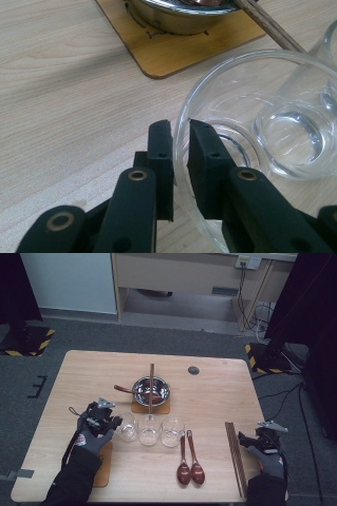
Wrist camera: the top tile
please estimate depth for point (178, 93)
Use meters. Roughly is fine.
~0.18 m.
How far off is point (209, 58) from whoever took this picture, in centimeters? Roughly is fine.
~20 cm.
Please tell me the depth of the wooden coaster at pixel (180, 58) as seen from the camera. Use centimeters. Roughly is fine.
~19 cm.
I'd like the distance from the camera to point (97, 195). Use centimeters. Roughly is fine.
~14 cm.
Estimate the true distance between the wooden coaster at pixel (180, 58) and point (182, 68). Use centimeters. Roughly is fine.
~1 cm.
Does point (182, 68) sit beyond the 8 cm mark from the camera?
Yep.
